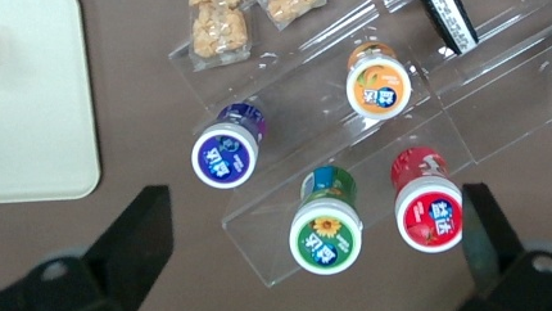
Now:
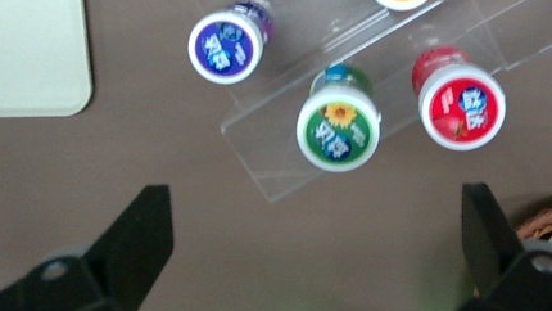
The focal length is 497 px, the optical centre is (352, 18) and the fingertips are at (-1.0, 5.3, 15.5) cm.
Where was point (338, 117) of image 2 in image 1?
[325, 228]
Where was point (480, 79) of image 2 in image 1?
[447, 192]
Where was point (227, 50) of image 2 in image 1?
[227, 160]
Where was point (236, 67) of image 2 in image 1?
[235, 174]
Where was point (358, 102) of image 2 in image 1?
[342, 214]
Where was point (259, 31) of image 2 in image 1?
[254, 138]
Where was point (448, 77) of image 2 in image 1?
[419, 191]
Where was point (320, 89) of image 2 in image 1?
[309, 199]
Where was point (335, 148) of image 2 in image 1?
[323, 255]
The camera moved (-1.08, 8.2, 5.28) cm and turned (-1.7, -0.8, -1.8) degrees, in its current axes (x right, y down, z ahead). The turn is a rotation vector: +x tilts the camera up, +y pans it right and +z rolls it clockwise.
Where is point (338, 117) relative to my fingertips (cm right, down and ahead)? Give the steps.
Same point in image 1: (325, 228)
Lens distortion: small
Corrected for the turn = (325, 228) rotated by (1.7, 0.8, 1.8) degrees = (326, 210)
Parallax in y = 210 - 117 = 93 px
Pixels from centre = 210 - 18 = 192 px
Depth = (focal length * move down - pixels from centre * move ahead) / parallax = (497 * 8.2 - 192 * 5.28) / 93 = (4075.4 - 1013.76) / 93 = 3061.64 / 93 = 32.9 cm
Right of the camera = (x - centre x) * depth / focal length = (338 - 352) * 32.9 / 497 = -0.9 cm
Down from the camera = (y - centre y) * depth / focal length = (117 - 18) * 32.9 / 497 = 6.6 cm
Offset = (right, down, depth) - fingertips = (-0.9, 6.6, 32.9) - (-1.0, 5.3, 15.5) = (0.1, 1.3, 17.4) cm
Between the fingers? no
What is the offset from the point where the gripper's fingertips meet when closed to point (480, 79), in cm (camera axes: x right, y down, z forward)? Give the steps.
Same point in image 1: (447, 192)
Lens distortion: small
Corrected for the turn = (447, 192) rotated by (1.7, 0.8, 1.8) degrees = (448, 179)
Parallax in y = 179 - 79 = 100 px
Pixels from centre = 179 - 18 = 161 px
Depth = (focal length * move down - pixels from centre * move ahead) / parallax = (497 * 8.2 - 161 * 5.28) / 100 = (4075.4 - 850.08) / 100 = 3225.32 / 100 = 32.3 cm
Right of the camera = (x - centre x) * depth / focal length = (480 - 352) * 32.3 / 497 = 8.3 cm
Down from the camera = (y - centre y) * depth / focal length = (79 - 18) * 32.3 / 497 = 4.0 cm
Offset = (right, down, depth) - fingertips = (8.3, 4.0, 32.3) - (-1.0, 5.3, 15.5) = (9.3, -1.3, 16.8) cm
Between the fingers? no
